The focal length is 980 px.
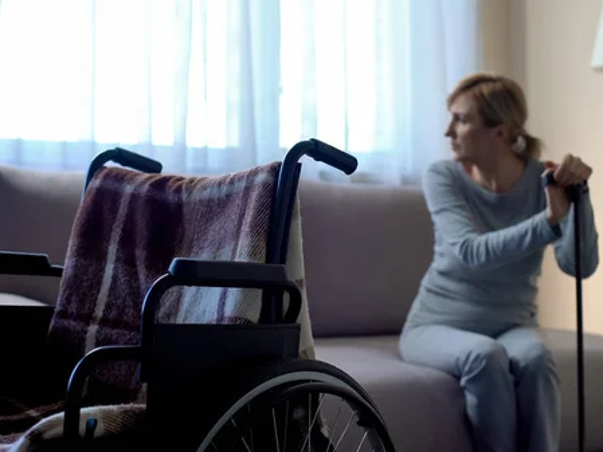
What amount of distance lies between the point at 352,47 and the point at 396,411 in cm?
145

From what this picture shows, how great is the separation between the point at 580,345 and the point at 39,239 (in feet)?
4.00

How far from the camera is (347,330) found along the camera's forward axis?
2597 millimetres

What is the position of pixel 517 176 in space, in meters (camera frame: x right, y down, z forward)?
(0.51, -0.12, 2.32)

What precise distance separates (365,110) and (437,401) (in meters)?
1.30

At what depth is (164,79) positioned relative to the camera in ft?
8.79

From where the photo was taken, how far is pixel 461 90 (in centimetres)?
237

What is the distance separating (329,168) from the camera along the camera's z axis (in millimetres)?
2931

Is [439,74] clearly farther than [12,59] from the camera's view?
Yes

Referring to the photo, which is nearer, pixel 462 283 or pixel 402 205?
pixel 462 283

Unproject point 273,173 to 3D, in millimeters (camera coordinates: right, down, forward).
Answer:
(-41, -75, 1418)

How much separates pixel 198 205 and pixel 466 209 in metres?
0.86

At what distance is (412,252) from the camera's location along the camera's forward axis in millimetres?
2707

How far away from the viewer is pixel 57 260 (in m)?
2.27

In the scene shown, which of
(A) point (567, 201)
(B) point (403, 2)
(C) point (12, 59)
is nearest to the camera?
(A) point (567, 201)

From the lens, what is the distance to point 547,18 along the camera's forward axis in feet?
11.0

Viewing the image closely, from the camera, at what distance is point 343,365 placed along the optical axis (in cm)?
204

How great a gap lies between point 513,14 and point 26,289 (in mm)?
2063

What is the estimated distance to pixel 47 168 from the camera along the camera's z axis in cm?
255

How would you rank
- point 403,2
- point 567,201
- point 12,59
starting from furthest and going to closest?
point 403,2, point 12,59, point 567,201

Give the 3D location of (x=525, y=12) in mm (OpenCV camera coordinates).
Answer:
(794, -757, 3449)

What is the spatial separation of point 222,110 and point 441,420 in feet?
3.90

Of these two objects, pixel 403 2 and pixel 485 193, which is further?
pixel 403 2
